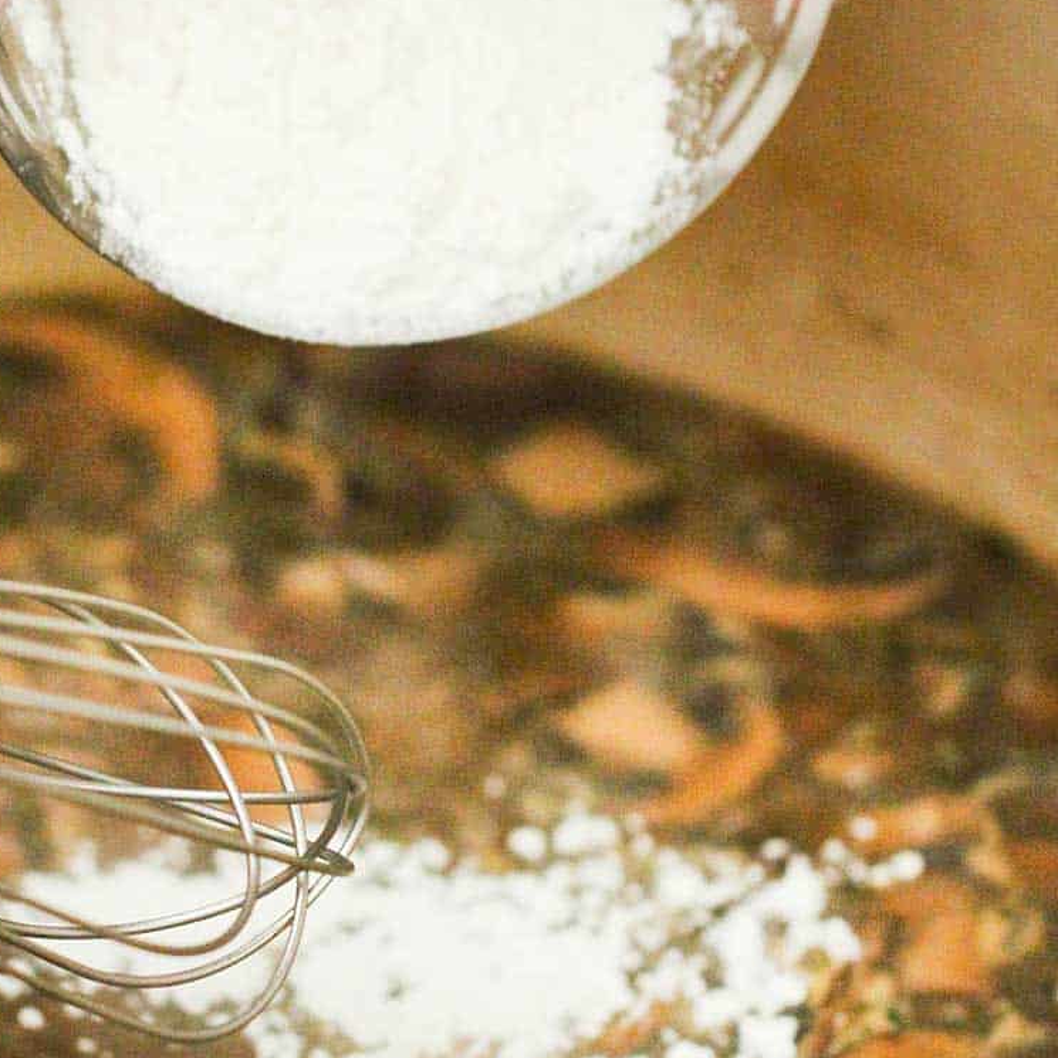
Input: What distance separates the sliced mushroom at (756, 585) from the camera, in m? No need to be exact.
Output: 0.41 m
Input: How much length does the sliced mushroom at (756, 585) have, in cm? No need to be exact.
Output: 4 cm
